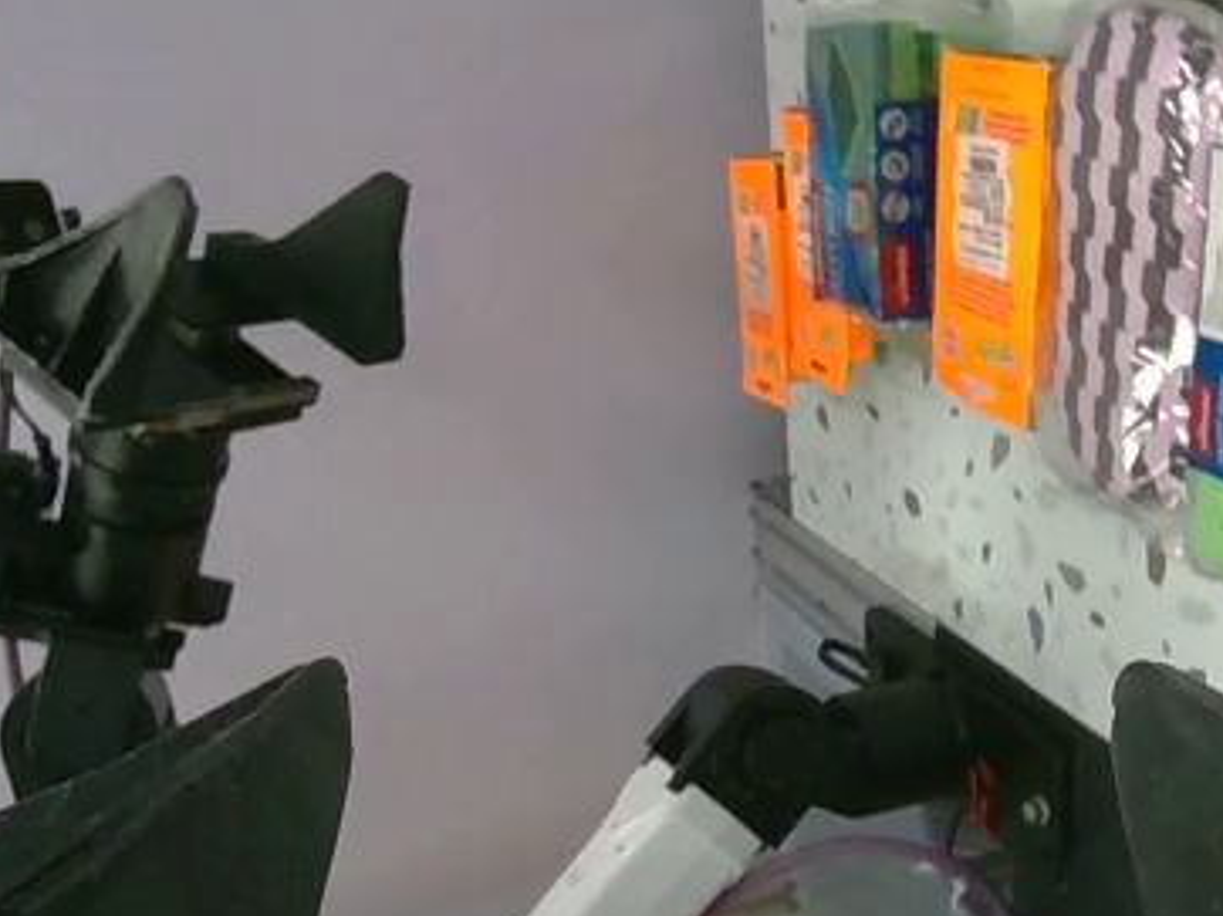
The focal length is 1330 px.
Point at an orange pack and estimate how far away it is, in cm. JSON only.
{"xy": [998, 99], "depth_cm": 46.8}
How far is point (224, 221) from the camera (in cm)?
75.1
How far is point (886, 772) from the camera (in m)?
0.629
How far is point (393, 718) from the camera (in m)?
0.875
